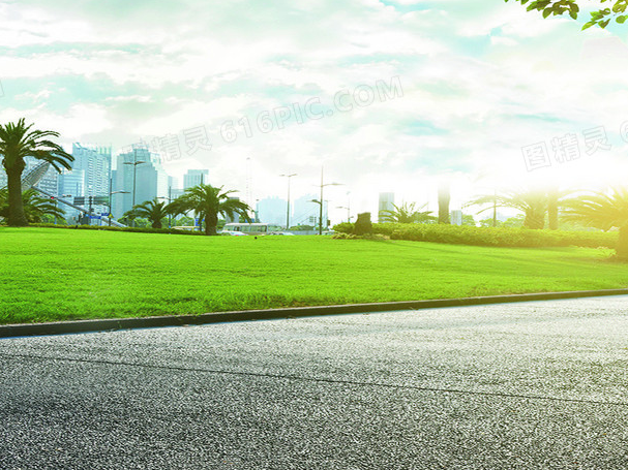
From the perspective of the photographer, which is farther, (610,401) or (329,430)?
(610,401)

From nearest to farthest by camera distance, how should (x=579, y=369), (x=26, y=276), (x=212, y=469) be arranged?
(x=212, y=469), (x=579, y=369), (x=26, y=276)

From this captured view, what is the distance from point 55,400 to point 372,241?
97.9 ft

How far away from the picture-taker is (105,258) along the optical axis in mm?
17309

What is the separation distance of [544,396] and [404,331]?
3.20m

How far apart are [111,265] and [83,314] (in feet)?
23.9

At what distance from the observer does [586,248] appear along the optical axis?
36.7m

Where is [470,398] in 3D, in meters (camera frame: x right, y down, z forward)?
(1.18, 1.25, 5.16)

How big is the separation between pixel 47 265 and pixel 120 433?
1184cm

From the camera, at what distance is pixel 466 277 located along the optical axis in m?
16.1

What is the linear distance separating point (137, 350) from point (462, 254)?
20360 millimetres

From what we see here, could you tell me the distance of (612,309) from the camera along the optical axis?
11.7 m

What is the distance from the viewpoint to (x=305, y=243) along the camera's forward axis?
30.8 m

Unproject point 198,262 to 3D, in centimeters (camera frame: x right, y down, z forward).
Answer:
(-303, 73, 1728)

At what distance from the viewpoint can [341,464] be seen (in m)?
3.70

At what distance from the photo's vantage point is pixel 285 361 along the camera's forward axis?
6.38m

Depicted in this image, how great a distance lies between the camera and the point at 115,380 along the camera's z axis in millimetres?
5455

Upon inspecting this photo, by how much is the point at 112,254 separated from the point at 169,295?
8.99 metres

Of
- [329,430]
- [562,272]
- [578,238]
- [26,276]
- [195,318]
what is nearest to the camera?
[329,430]

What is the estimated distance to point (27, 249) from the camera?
1921 cm

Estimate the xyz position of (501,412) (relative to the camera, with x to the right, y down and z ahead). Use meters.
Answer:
(1.32, 1.26, 4.80)

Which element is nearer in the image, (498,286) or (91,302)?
(91,302)

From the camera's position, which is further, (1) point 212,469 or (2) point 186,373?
(2) point 186,373
